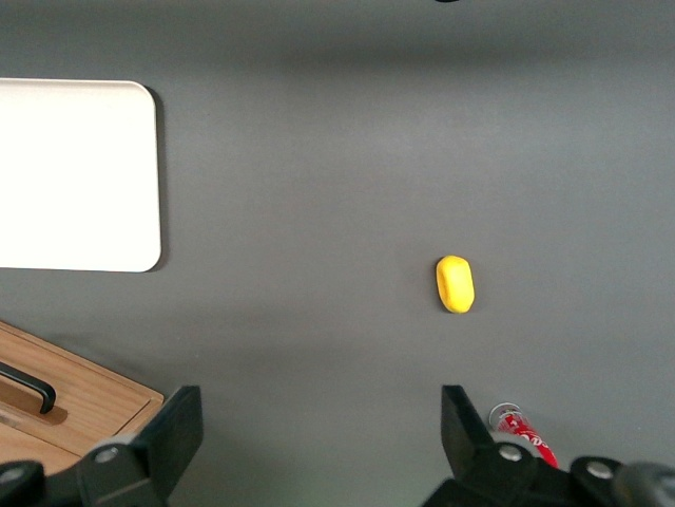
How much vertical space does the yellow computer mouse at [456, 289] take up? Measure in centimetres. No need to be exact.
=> 5 cm
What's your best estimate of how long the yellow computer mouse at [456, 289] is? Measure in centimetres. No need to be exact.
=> 8 cm
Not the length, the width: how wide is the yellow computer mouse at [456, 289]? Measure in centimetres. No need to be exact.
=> 5 cm
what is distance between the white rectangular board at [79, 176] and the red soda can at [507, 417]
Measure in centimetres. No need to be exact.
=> 71 cm
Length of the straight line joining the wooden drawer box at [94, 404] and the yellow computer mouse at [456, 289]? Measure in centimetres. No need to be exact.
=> 50 cm
